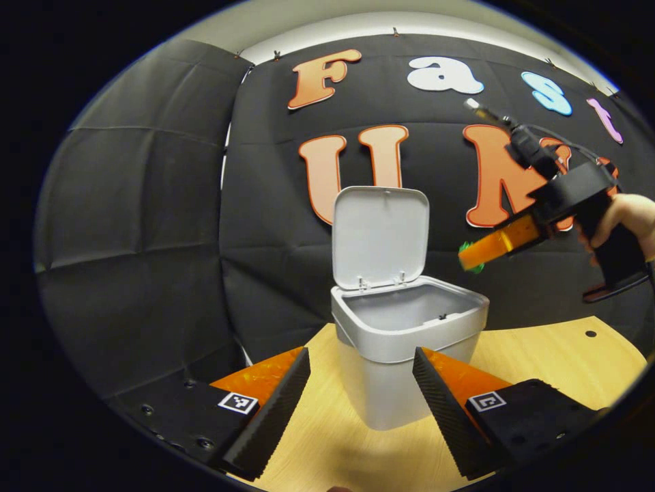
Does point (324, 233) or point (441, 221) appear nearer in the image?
point (441, 221)

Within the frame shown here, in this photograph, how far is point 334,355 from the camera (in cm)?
65.4

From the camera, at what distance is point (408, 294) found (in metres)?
0.493

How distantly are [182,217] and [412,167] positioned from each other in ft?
2.591

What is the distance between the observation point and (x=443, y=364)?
0.102m

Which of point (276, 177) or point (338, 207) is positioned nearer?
point (338, 207)

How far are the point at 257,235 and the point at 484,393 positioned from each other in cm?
82.7

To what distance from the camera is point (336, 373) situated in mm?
558

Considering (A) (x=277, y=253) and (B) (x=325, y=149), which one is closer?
(B) (x=325, y=149)

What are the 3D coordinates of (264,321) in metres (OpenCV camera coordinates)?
(-0.284, 0.367, 0.874)

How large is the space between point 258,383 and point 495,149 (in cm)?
73.0

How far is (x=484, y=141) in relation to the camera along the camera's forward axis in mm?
437

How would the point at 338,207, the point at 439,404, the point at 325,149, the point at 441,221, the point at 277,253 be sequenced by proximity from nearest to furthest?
1. the point at 439,404
2. the point at 338,207
3. the point at 441,221
4. the point at 325,149
5. the point at 277,253

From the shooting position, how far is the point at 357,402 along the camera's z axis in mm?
347

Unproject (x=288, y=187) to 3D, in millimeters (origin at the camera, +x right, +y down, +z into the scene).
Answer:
(-147, -239, 761)

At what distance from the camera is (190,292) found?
690 mm

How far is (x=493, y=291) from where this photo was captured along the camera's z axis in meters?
0.542

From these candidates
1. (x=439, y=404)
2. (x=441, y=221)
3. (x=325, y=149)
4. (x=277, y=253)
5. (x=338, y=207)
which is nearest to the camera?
(x=439, y=404)

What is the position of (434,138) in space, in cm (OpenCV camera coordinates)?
(29.7, -35.9, 50.5)

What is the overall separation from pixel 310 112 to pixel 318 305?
846mm

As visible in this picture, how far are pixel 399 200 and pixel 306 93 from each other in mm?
668

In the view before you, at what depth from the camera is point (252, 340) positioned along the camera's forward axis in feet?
2.926

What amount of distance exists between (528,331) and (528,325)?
0.094ft
